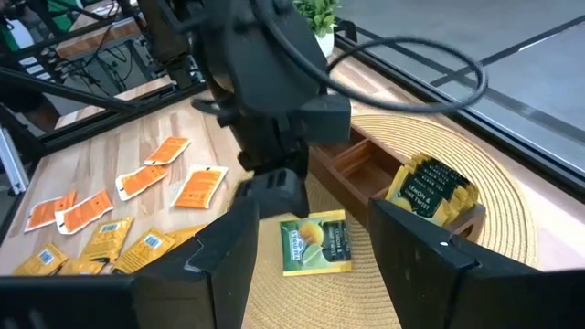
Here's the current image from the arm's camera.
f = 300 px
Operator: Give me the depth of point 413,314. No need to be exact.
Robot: 0.08 m
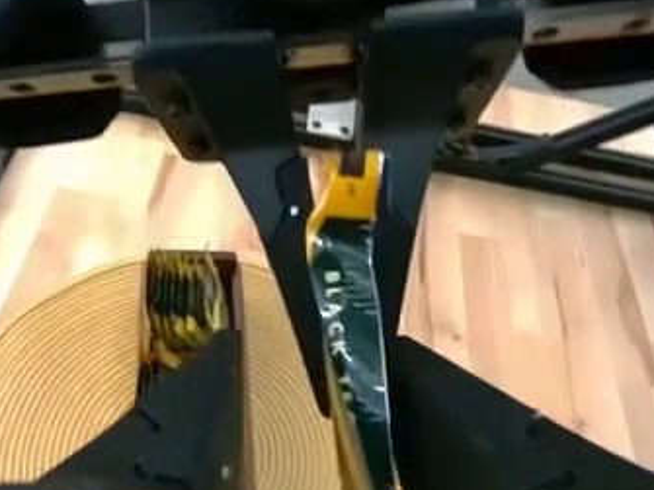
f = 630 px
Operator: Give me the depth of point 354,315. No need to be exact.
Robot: 0.11 m
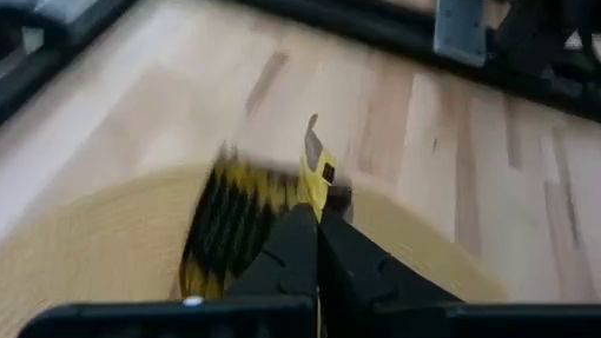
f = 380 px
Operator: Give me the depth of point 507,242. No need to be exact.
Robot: 0.27 m
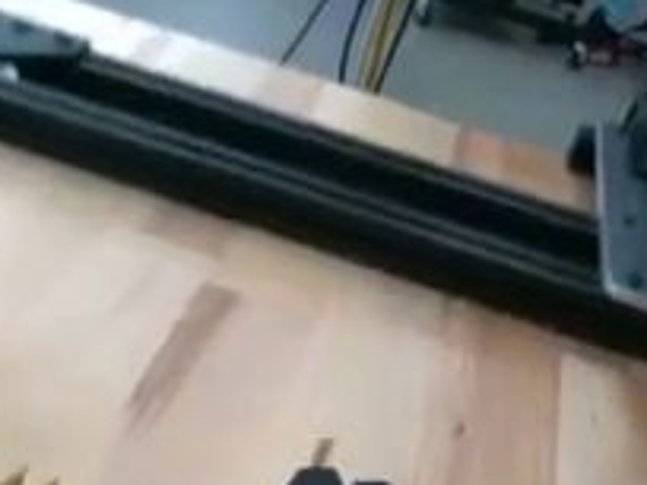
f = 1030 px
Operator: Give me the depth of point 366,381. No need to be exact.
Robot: 0.34 m
